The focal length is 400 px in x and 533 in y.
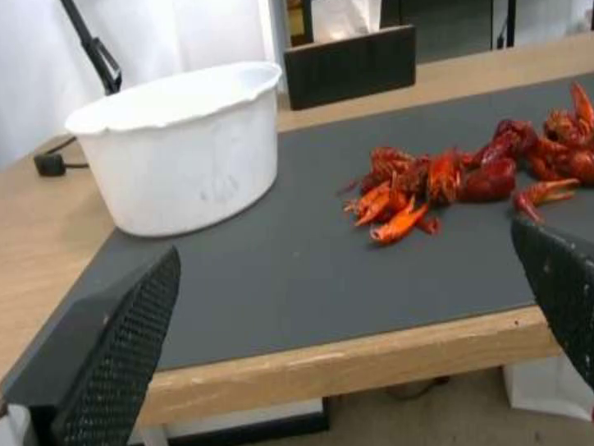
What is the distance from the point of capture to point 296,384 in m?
0.239

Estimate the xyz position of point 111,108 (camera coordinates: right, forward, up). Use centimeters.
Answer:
(-23.1, 50.4, 10.7)

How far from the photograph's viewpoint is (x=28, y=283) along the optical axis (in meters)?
0.386

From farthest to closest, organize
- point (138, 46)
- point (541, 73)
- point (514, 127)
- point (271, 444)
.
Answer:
point (271, 444), point (138, 46), point (541, 73), point (514, 127)

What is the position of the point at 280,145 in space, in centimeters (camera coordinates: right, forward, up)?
(-2.3, 55.9, 8.0)

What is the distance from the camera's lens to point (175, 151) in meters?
0.362

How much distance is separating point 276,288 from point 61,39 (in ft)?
2.691

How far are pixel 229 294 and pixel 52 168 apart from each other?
51.7 cm

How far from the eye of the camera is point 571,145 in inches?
14.21

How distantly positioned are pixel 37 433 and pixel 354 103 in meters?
0.657

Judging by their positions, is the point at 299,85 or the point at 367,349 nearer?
the point at 367,349

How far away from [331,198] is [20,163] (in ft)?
2.304

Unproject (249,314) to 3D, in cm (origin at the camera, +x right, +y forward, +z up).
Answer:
(-3.3, 28.2, -4.8)

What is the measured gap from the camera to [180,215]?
39.0cm

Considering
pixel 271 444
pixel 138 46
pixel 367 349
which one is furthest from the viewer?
pixel 271 444

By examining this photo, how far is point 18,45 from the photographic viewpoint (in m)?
0.870

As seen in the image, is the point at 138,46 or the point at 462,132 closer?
the point at 462,132

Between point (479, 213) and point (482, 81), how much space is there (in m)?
0.391

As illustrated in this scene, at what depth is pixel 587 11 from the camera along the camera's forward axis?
2.753 meters

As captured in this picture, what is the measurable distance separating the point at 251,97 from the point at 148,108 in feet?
0.787

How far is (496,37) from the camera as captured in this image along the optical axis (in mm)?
2729

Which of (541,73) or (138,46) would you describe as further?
(138,46)

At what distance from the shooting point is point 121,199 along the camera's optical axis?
0.397 metres
